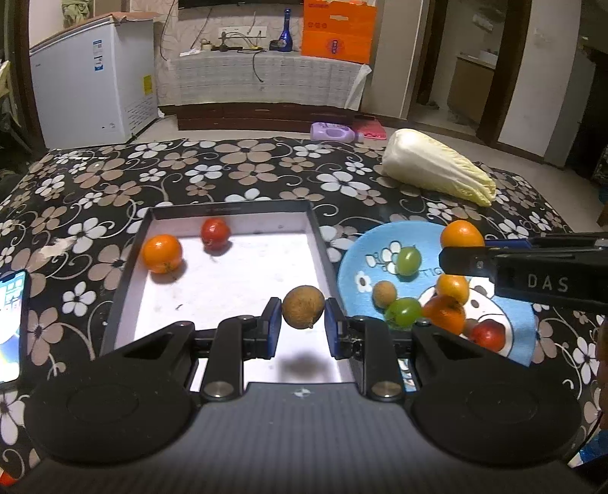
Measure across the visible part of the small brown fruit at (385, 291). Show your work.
True size ~ 2.5 cm
Endpoints: (374, 304), (393, 283)
Apparent size = sqrt((393 - 374)**2 + (304 - 283)**2) = 28 px
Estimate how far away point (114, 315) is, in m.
0.175
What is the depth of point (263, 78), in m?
1.477
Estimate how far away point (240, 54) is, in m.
1.392
